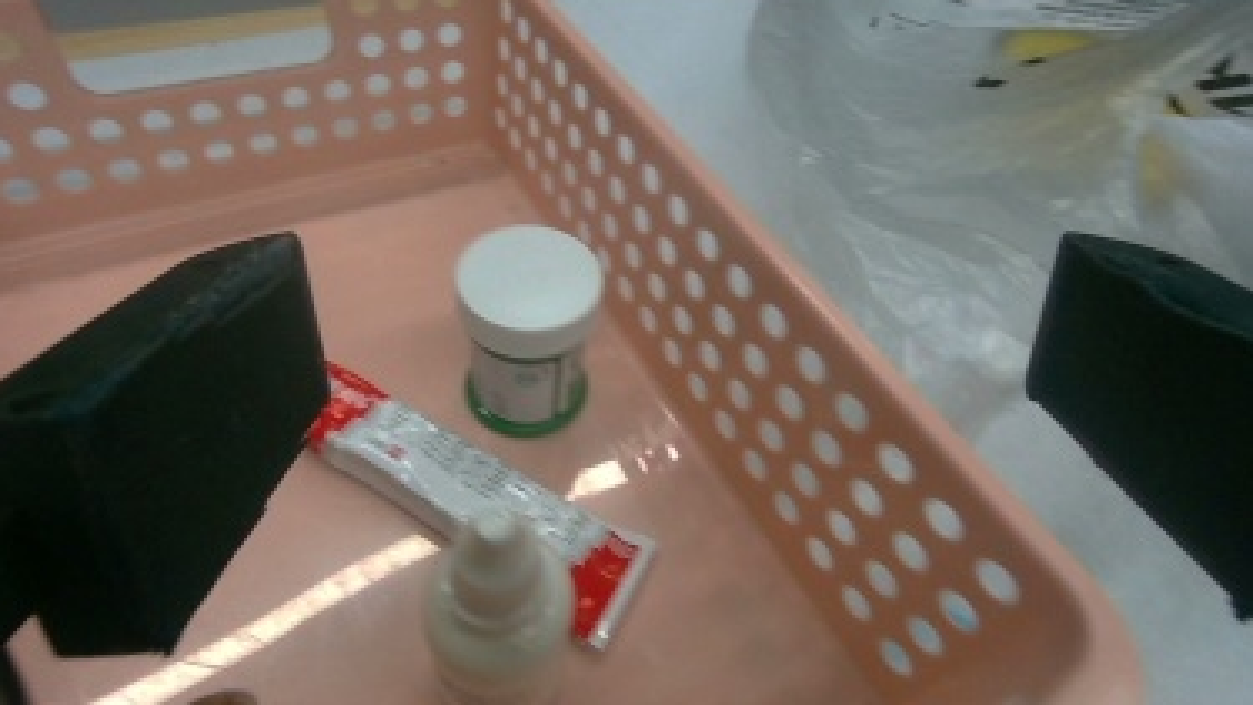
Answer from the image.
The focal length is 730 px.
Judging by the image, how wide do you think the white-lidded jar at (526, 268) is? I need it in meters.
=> 0.032
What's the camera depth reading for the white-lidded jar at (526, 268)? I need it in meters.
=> 0.201
